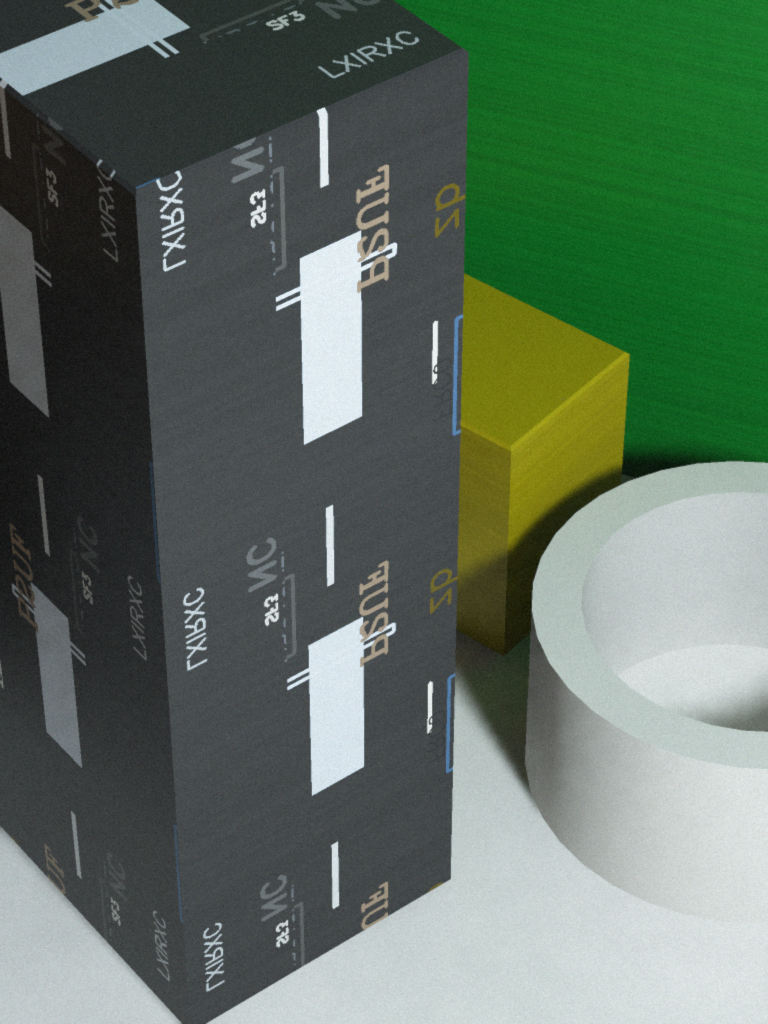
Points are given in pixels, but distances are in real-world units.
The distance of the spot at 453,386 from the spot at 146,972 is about 15 cm.
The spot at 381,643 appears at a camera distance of 61 cm.
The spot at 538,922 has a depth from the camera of 66 cm.
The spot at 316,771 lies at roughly 62 cm from the camera.
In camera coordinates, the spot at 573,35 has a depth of 69 cm.
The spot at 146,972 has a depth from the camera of 64 cm.
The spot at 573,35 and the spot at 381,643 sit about 17 cm from each other.
